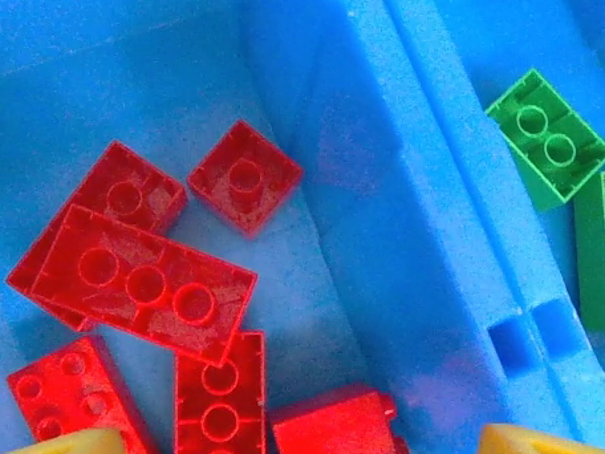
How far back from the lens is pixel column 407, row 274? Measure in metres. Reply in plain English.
The distance from the camera to pixel column 407, row 274 is 0.129 m.
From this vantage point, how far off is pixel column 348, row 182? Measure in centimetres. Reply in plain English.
The estimated depth of pixel column 348, row 182 from the camera is 15.0 cm.
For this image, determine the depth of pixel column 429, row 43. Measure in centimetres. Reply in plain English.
Pixel column 429, row 43 lies at roughly 11.5 cm from the camera.
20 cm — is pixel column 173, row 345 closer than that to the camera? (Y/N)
Y
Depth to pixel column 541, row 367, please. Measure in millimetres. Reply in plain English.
From the lens, pixel column 541, row 367 is about 105 mm away.
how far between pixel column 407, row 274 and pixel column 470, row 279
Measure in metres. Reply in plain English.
The actual distance between pixel column 407, row 274 and pixel column 470, row 279 is close to 0.025 m.
